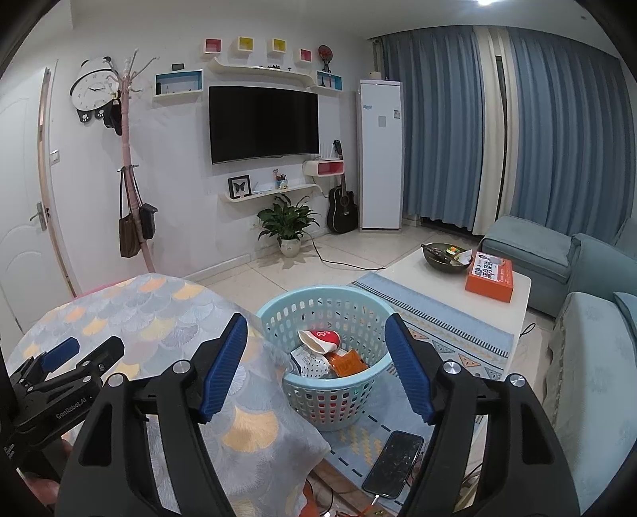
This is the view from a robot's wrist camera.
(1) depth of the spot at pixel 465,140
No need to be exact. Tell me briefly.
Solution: The camera is 2.0 m from the spot at pixel 465,140.
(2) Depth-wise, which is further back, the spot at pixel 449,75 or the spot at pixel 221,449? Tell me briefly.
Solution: That would be the spot at pixel 449,75.
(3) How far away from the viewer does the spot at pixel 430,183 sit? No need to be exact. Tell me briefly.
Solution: Around 2.5 m.
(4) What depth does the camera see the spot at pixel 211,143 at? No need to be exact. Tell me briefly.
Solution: Close to 1.6 m.
